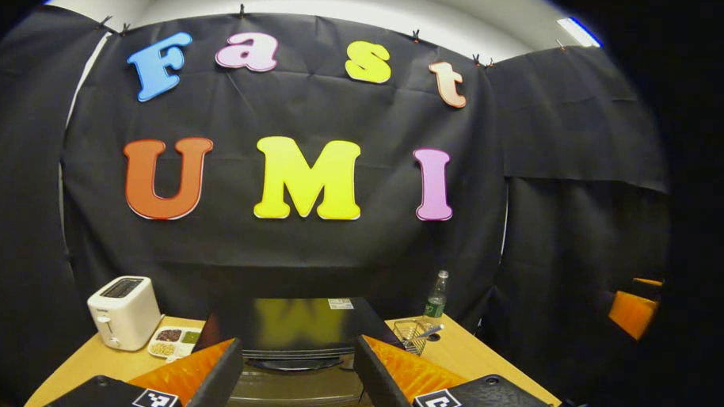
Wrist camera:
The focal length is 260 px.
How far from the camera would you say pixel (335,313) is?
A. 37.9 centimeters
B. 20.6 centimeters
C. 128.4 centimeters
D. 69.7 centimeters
A
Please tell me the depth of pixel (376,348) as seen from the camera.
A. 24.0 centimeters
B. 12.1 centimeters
B
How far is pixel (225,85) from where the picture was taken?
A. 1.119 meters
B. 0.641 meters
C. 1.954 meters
B
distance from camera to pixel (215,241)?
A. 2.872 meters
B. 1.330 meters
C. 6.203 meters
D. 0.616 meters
D
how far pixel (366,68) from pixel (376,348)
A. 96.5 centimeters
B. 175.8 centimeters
A
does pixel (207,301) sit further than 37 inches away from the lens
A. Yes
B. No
B
